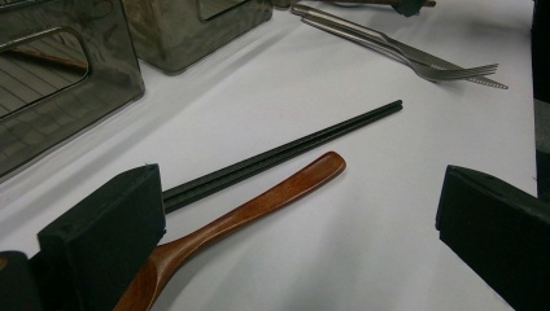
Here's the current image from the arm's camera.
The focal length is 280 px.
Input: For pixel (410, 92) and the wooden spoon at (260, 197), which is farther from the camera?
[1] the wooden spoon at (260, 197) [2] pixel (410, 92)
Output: 2
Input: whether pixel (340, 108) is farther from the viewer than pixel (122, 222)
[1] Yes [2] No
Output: 1
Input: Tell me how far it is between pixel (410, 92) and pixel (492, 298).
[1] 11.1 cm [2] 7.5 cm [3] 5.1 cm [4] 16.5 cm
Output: 4
